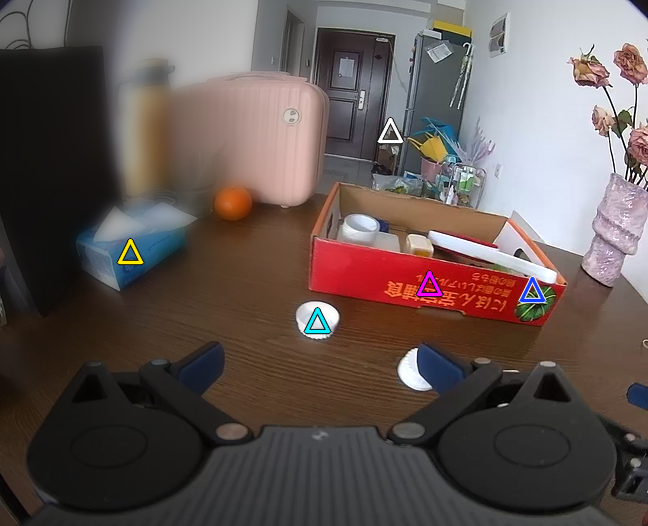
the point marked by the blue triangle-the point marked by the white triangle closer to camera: the point marked by the blue triangle
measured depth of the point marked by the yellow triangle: 32.0 cm
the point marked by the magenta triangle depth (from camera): 32.8 cm
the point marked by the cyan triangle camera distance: 30.6 cm
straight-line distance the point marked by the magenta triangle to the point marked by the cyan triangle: 13.4 cm
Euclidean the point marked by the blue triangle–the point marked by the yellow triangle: 49.7 cm
